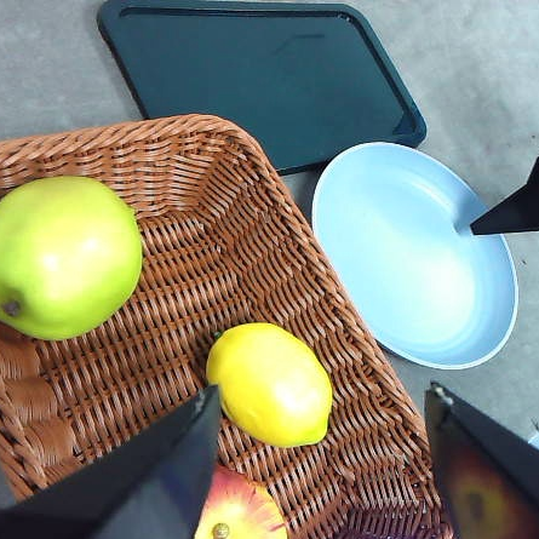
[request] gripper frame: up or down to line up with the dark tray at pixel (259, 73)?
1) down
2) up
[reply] 2) up
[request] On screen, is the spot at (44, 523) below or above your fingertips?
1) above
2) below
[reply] 2) below
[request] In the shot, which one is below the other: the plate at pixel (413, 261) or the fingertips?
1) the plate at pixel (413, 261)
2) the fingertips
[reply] 2) the fingertips
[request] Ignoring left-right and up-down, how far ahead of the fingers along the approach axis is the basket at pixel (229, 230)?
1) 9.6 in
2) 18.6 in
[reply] 1) 9.6 in
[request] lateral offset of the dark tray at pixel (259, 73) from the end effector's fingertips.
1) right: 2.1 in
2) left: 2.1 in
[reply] 2) left: 2.1 in
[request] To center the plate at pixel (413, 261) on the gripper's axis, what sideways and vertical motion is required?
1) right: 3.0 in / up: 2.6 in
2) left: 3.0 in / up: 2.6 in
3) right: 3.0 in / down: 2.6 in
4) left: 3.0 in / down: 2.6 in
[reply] 3) right: 3.0 in / down: 2.6 in
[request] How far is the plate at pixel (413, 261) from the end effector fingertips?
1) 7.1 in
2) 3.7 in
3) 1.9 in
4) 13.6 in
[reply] 4) 13.6 in
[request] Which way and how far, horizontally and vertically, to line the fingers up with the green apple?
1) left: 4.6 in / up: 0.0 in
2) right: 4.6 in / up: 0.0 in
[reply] 1) left: 4.6 in / up: 0.0 in
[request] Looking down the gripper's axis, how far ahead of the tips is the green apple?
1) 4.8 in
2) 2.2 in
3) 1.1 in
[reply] 1) 4.8 in
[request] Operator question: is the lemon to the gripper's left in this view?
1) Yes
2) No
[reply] 1) Yes
